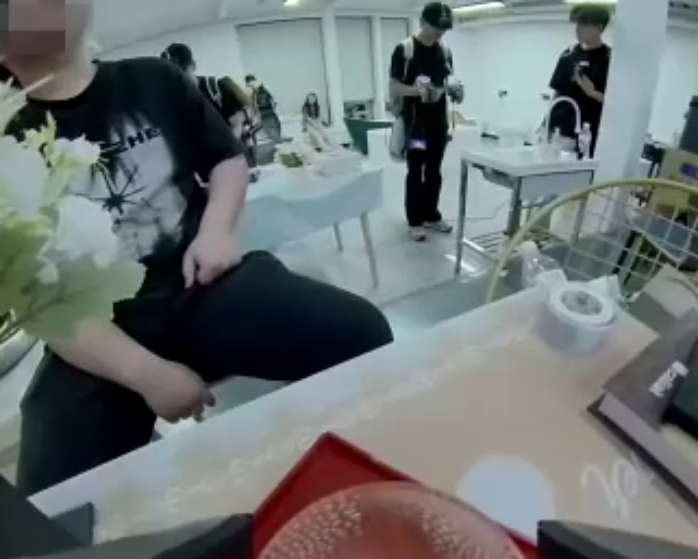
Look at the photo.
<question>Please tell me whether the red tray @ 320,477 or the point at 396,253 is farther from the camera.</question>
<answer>the point at 396,253</answer>
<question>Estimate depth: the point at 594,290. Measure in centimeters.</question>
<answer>about 25.9 cm</answer>
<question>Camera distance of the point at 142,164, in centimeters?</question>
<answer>about 53.2 cm</answer>
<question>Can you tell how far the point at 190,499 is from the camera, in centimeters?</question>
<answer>about 17.9 cm</answer>
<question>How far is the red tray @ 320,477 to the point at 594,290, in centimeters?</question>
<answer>about 28.7 cm</answer>
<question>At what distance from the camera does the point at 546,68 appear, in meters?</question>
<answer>about 3.799 m</answer>
